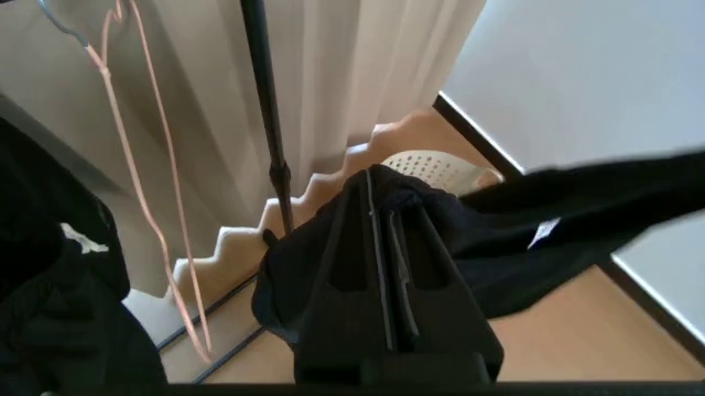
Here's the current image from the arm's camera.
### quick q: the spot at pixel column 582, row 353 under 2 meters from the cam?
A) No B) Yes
B) Yes

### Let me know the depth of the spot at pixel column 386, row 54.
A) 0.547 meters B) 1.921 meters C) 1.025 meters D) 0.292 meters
C) 1.025 meters

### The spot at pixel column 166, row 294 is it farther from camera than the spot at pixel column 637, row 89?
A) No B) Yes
B) Yes

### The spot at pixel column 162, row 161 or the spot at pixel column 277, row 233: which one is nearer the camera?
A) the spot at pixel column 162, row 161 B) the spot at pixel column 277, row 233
A) the spot at pixel column 162, row 161

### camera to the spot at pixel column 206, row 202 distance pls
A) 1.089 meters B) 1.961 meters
A) 1.089 meters

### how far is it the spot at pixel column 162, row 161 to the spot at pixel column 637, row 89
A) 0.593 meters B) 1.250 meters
B) 1.250 meters

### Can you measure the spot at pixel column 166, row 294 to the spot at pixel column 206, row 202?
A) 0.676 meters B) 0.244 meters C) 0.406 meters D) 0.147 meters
C) 0.406 meters

